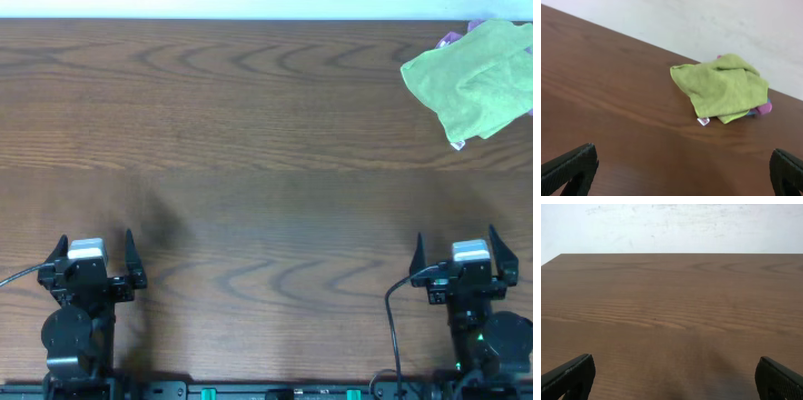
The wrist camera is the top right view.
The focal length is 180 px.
Say whether the small white tag near (702,121) is left of the gripper. (Y/N)

N

How long is a straight line from the fingertips to the cloth near (684,150)?

~22.4 cm

Approach-axis distance from fingertips to the small white tag near (702,121), please.

~25.9 cm

